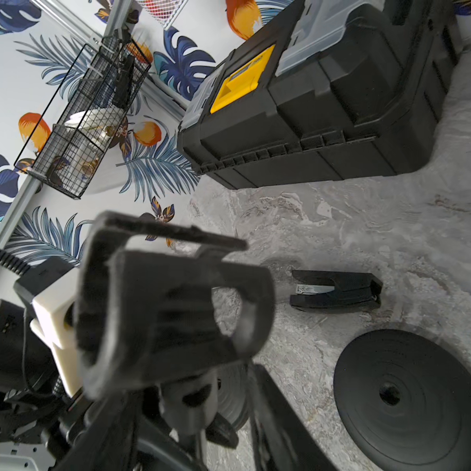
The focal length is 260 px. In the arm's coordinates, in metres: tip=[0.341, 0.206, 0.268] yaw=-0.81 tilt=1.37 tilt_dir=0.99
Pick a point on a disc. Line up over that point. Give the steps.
Disc: pixel (408, 396)
Where the gripper would land: (440, 465)
Gap right in the picture ≈ 0.004 m
Gap up in the picture ≈ 0.043 m
Picture right, in the arm's axes = (cos(yaw), sin(yaw)) = (cos(-0.81), sin(-0.81)) = (0.689, -0.724)
Picture up, in the arm's axes = (-sin(yaw), cos(yaw)) = (0.724, 0.689)
Move = gap right × picture right + gap up × picture up = 0.004 × (0.689, -0.724) + 0.043 × (0.724, 0.689) = (0.034, 0.027) m
Goal = tip + move = (0.341, 0.206) + (0.034, 0.027) = (0.375, 0.233) m
Distance to move = √(0.034² + 0.027²) = 0.043 m
Lined up before the move (within 0.02 m)? 0.043 ≥ 0.02, so no
